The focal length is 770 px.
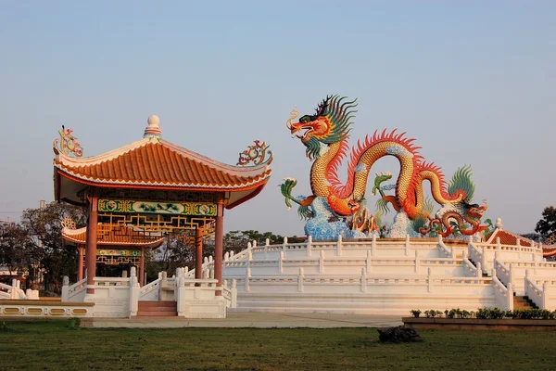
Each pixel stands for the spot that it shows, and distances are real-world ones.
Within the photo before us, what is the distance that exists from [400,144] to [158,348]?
29.3 metres

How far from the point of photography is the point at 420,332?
18438 mm

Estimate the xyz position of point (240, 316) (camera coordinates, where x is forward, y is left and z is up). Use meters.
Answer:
(26.86, 1.32, -4.60)

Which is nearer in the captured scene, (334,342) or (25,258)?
(334,342)

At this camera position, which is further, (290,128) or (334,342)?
(290,128)

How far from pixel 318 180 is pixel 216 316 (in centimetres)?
1770

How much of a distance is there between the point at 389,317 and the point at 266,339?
1214 cm

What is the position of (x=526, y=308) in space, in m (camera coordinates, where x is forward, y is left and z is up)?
(29.02, -9.42, -4.65)

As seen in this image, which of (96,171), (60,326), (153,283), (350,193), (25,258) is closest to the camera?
(60,326)

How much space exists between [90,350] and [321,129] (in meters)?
29.3

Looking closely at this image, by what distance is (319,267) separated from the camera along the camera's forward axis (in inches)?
1362

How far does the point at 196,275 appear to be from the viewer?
27.4 metres

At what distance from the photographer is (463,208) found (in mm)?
40938

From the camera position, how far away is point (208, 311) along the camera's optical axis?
2394cm

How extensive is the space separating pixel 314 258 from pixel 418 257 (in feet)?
15.9

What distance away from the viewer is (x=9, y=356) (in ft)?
41.9

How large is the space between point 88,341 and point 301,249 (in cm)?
2241

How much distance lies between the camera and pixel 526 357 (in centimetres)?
1368

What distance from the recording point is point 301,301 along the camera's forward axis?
31188mm

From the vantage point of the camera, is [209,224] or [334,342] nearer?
[334,342]

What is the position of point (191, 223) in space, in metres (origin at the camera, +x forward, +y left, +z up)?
(24.86, 2.81, -1.25)

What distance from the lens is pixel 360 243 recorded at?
3650 cm

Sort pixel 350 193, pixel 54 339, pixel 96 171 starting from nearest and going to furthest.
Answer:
pixel 54 339 < pixel 96 171 < pixel 350 193
